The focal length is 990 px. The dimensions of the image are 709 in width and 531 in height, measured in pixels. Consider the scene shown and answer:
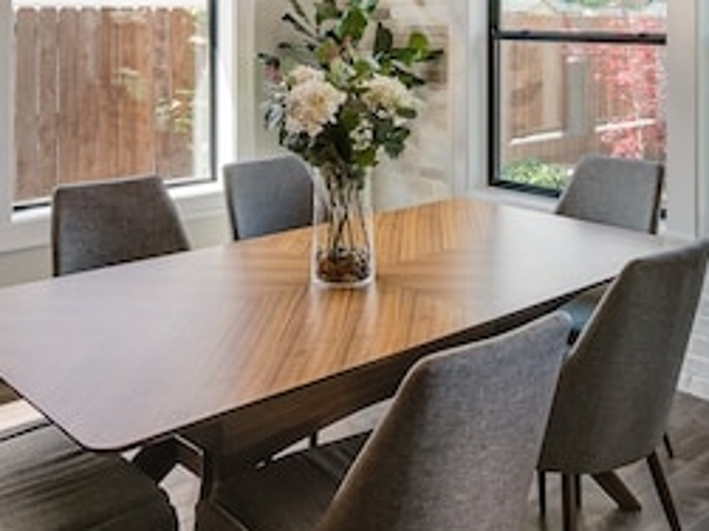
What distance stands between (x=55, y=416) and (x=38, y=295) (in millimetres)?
807

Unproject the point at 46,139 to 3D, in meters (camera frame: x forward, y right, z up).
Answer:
(4.38, -1.35, 0.56)

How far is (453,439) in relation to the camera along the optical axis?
1.61m

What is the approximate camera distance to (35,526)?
2.01 metres

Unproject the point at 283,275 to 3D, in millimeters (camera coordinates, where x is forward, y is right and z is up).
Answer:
(2730, -190, -20)

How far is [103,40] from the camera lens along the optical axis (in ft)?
14.7

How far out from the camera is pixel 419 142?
4955mm

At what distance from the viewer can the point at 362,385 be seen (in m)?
2.15

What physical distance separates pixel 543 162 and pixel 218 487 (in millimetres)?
2897

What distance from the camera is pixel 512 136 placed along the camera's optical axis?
4.70m

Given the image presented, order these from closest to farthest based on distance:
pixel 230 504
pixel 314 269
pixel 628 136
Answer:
pixel 230 504
pixel 314 269
pixel 628 136

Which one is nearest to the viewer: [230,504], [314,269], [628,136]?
[230,504]

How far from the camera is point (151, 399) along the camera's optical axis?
184 cm

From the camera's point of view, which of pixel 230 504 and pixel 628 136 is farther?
pixel 628 136

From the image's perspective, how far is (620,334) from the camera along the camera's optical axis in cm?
218

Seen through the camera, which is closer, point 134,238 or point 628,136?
point 134,238

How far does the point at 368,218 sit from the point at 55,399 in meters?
1.05

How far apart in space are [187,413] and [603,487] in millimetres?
1600

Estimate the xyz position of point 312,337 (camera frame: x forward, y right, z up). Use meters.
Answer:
(2.20, -0.09, -0.15)

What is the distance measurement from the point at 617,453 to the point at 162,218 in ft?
5.25

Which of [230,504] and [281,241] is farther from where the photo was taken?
[281,241]

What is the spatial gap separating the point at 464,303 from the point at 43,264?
8.10 ft

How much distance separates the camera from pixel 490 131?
475 centimetres
